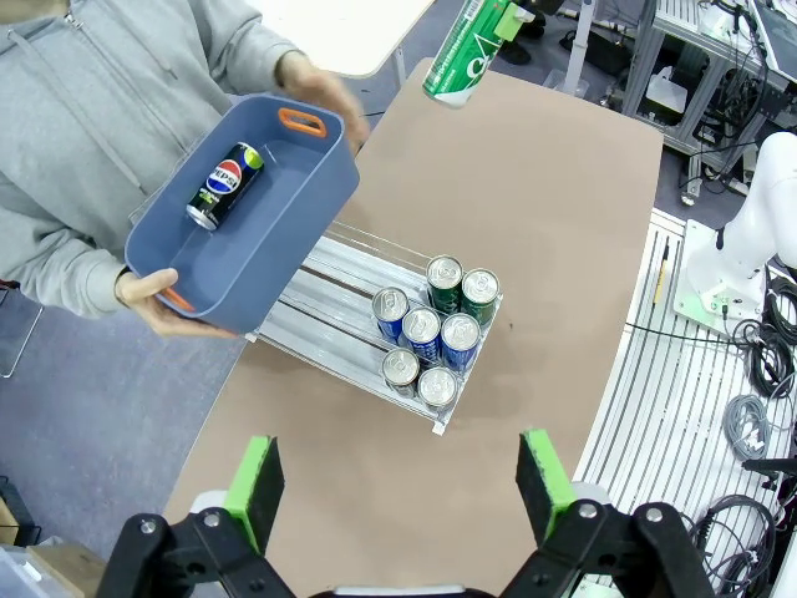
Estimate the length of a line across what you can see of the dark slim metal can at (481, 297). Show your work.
Actual size ≈ 4.8 cm
Opposite edges: (462, 297), (497, 297)
Size in pixels = 497 − 462 = 35 px
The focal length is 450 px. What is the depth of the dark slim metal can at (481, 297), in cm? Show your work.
Depth = focal length × actual size ÷ size in pixels = 450 × 4.8 ÷ 35 = 61.7 cm
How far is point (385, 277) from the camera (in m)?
0.778
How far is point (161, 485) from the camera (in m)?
1.538
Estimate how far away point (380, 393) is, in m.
0.708
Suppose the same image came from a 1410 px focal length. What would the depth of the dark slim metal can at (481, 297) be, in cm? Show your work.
Depth = focal length × actual size ÷ size in pixels = 1410 × 4.8 ÷ 35 = 193.4 cm
